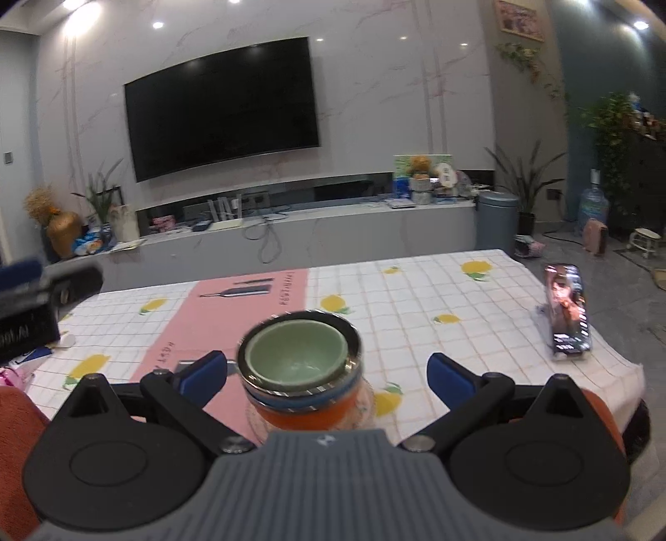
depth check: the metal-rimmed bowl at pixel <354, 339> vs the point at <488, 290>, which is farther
The point at <488, 290>.
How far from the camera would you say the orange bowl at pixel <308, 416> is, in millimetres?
260 mm.
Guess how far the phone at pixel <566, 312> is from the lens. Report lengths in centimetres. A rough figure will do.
37 cm.
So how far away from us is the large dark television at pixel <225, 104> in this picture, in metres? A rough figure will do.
1.50 m.
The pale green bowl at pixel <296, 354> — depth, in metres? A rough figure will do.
0.31 m.
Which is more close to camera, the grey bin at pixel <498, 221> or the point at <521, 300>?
The point at <521, 300>.
